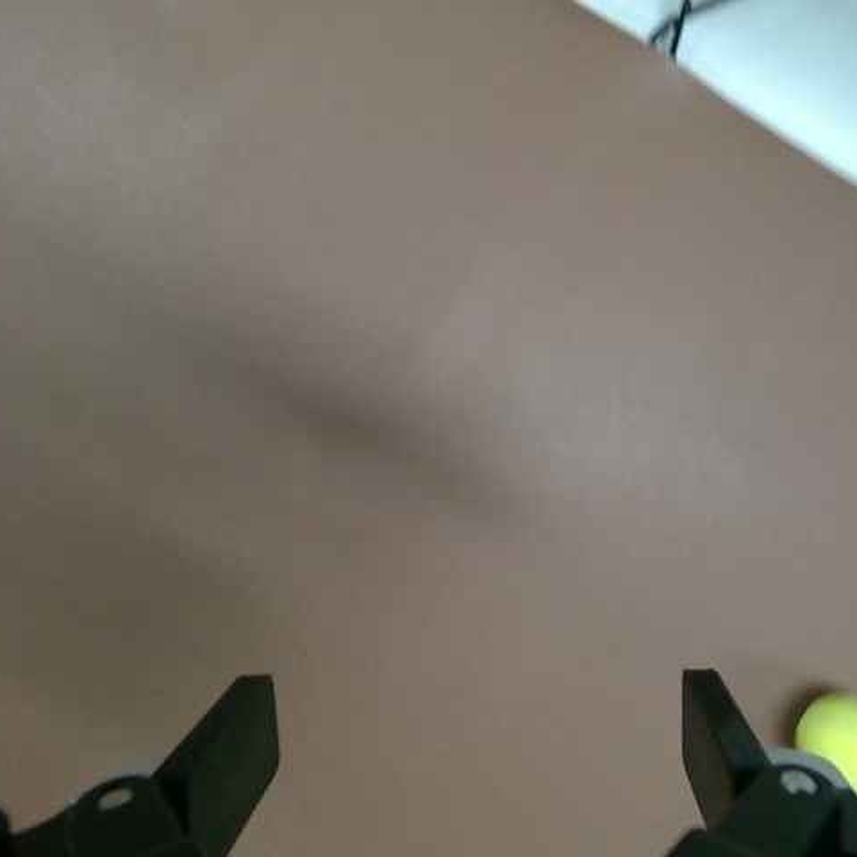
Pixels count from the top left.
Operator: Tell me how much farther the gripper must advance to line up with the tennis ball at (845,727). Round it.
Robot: About 29 cm along the axis.
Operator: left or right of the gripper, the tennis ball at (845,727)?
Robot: right
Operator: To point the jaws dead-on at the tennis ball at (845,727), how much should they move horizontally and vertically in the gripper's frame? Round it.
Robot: Go 24 cm right and 18 cm down.
